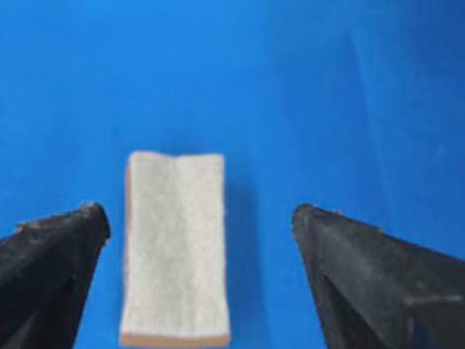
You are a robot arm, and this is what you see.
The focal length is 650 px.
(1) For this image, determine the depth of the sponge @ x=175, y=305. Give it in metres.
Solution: 0.338 metres.
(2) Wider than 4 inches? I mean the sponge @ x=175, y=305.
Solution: No.
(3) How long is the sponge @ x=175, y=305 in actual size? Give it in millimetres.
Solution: 110 millimetres.
